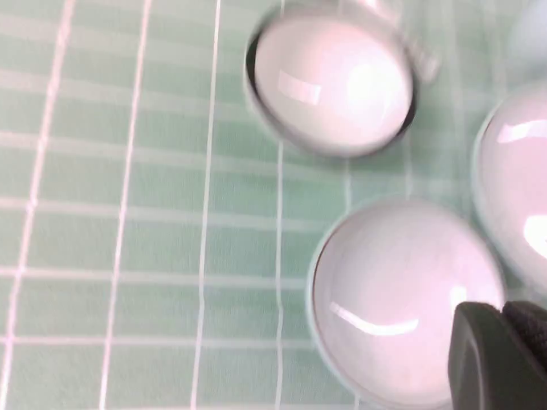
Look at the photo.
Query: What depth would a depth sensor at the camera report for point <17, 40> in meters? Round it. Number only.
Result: 0.29
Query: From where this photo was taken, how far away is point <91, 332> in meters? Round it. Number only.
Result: 0.27
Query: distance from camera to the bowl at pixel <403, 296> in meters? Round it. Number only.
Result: 0.33
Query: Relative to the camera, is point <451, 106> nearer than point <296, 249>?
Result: No
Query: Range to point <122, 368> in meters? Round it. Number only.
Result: 0.27
